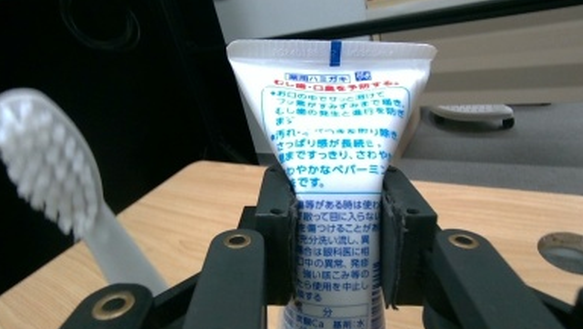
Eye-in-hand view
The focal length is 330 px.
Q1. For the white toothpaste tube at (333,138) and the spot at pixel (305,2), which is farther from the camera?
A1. The spot at pixel (305,2)

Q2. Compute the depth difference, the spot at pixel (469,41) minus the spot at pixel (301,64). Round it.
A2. 1.00 m

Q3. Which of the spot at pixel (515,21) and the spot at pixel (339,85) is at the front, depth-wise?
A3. The spot at pixel (339,85)

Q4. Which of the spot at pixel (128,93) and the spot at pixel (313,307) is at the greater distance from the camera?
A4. The spot at pixel (128,93)

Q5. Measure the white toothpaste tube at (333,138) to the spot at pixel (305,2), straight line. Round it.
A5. 1.31 m

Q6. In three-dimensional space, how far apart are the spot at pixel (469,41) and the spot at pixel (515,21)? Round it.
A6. 0.13 m

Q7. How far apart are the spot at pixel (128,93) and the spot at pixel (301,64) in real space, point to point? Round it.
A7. 1.36 m

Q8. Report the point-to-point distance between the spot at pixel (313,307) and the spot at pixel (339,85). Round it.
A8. 0.06 m

